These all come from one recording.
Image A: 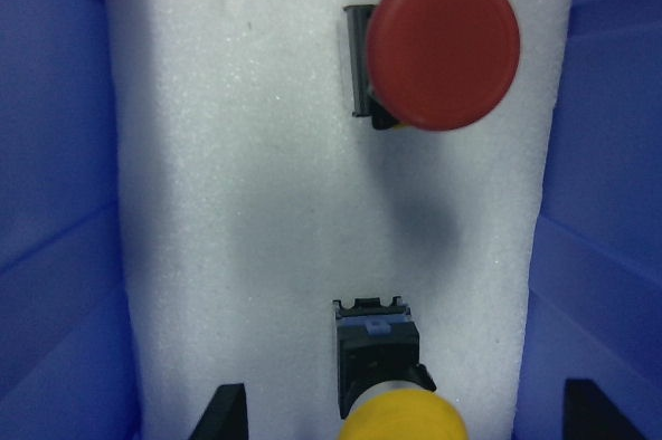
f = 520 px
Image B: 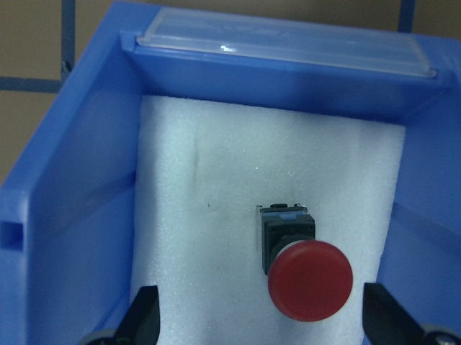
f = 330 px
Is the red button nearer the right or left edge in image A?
right
